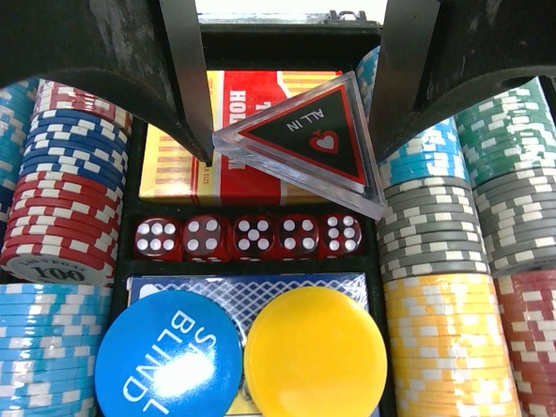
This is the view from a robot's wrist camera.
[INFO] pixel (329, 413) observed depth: 123 mm
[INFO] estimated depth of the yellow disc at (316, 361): 130 mm
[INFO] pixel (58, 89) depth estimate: 145 mm
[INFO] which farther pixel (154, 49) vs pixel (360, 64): Pixel (360, 64)
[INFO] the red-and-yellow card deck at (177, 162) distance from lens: 158 mm
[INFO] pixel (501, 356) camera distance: 121 mm
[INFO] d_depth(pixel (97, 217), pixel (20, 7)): 96 mm
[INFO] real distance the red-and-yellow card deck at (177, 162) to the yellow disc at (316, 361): 97 mm
